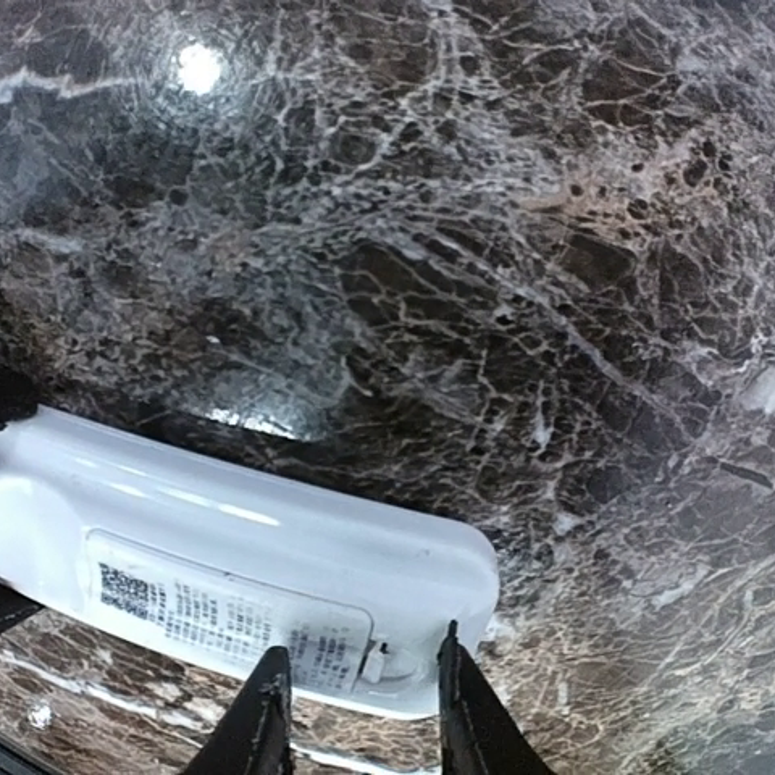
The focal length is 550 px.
State the up/down offset of the small printed label at (x=222, y=617) from the gripper's pointing line in the gripper's frame. Round it. Measured in the wrist cam image, the small printed label at (x=222, y=617)'s vertical distance from the end effector's aim line is 1 cm up.
The small printed label at (x=222, y=617), relative to the gripper: left side or right side? With respect to the fingers, the small printed label at (x=222, y=617) is located on the left.
